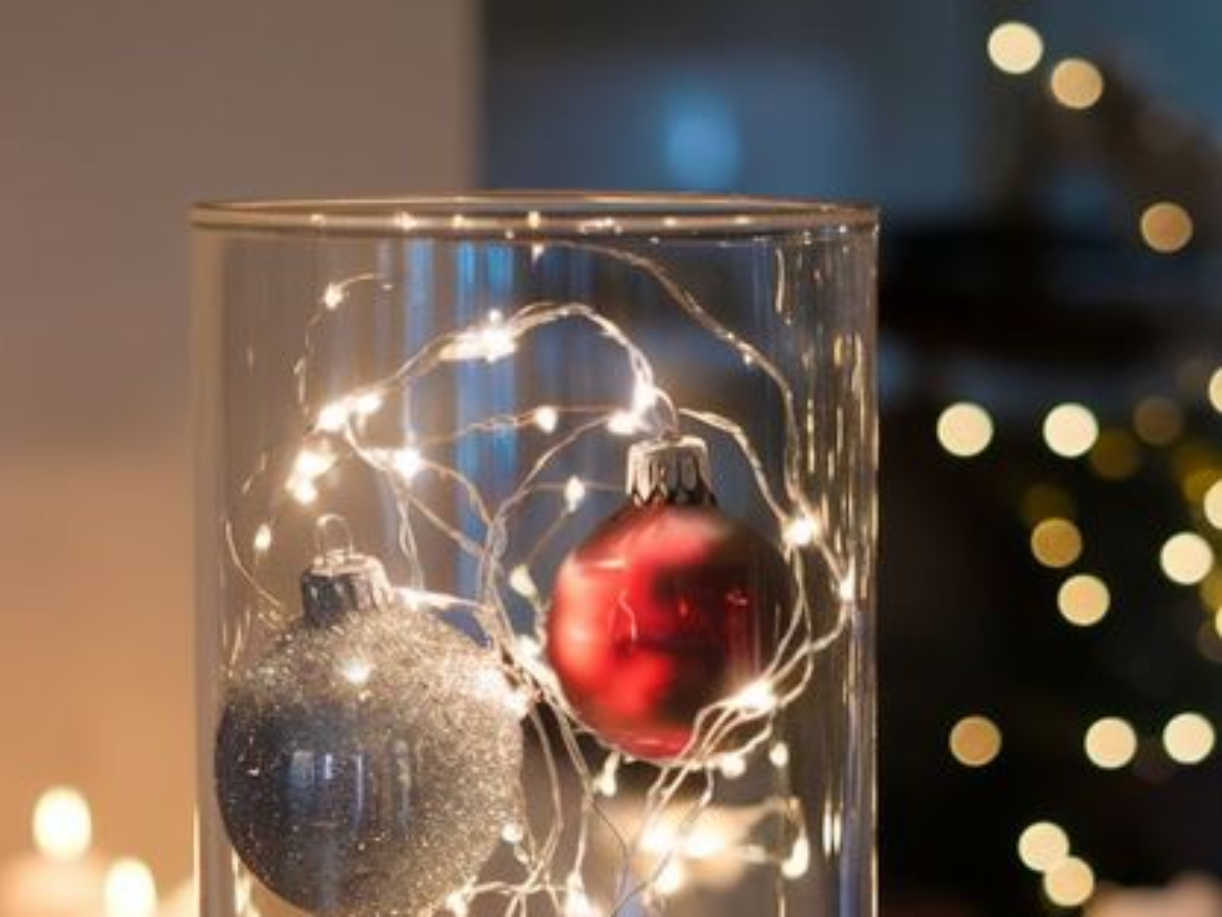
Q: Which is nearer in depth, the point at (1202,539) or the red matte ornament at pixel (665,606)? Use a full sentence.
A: In the depth comparison of the point at (1202,539) and the red matte ornament at pixel (665,606), the closer one is the red matte ornament at pixel (665,606).
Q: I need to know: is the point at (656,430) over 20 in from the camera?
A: Yes.
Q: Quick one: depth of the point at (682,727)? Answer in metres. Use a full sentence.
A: The estimated depth of the point at (682,727) from the camera is 1.057 m.
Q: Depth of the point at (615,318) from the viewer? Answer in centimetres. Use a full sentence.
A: Seen from the camera, the point at (615,318) lies at a depth of 106.1 cm.
